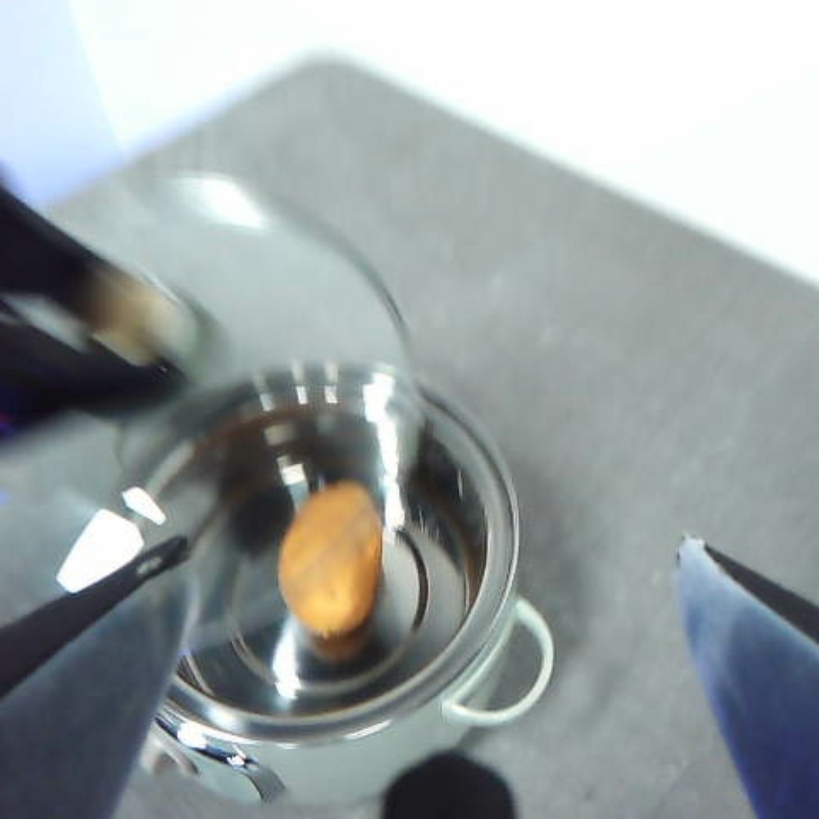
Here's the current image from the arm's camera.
the orange-brown potato @ (333, 557) length - 4 inches.
the pot @ (475, 685) observed depth - 16 inches.
the orange-brown potato @ (333, 557) camera distance - 18 inches.
line length the orange-brown potato @ (333, 557) to the pot @ (475, 685) - 5 inches.
